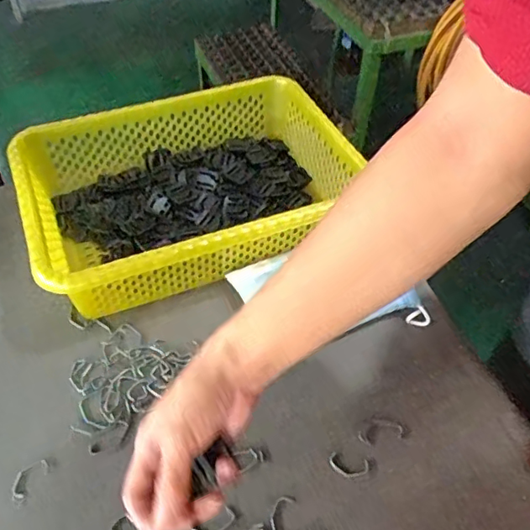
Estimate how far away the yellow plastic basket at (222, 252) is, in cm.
60.1
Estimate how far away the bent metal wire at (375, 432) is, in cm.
46.4
